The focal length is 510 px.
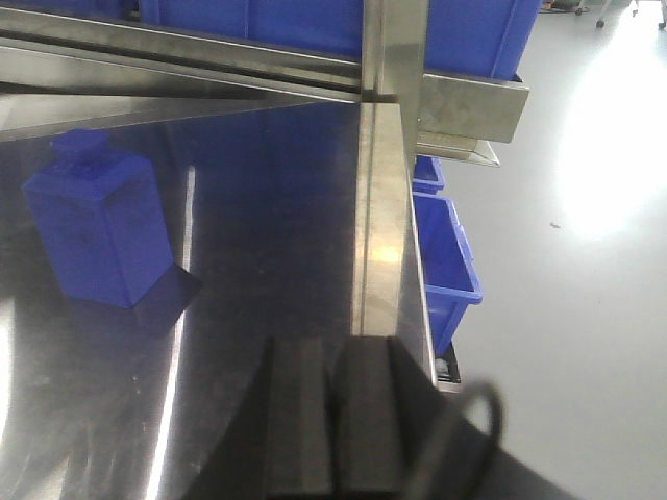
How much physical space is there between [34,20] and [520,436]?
4.308 feet

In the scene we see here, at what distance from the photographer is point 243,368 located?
24.8 centimetres

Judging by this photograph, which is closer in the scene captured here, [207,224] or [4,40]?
[207,224]

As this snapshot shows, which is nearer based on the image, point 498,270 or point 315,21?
point 315,21

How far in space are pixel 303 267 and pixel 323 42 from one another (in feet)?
1.223

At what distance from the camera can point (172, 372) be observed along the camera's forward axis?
0.244 metres

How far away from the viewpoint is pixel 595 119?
2855mm

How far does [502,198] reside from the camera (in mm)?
2194

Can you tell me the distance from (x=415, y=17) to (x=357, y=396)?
48.4 cm

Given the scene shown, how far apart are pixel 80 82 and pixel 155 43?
93 millimetres

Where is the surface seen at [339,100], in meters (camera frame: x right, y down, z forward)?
(0.007, -0.146, 0.563)

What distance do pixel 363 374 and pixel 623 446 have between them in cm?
149.9

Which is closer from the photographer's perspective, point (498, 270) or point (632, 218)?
point (498, 270)

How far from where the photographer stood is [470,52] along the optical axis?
1.944 ft

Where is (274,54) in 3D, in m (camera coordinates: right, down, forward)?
(-0.066, -0.202, 0.584)

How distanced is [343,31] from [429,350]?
1.420 ft

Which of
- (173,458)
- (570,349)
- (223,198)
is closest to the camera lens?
(173,458)

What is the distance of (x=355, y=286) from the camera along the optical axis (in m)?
0.301

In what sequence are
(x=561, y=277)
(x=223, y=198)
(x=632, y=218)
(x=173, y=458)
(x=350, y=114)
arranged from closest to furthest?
(x=173, y=458)
(x=223, y=198)
(x=350, y=114)
(x=561, y=277)
(x=632, y=218)

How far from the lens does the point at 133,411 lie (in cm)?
22.6

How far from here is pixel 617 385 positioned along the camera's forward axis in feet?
4.785

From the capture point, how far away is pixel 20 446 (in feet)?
0.693

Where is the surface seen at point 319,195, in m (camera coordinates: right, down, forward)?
(-0.010, -0.029, 0.389)
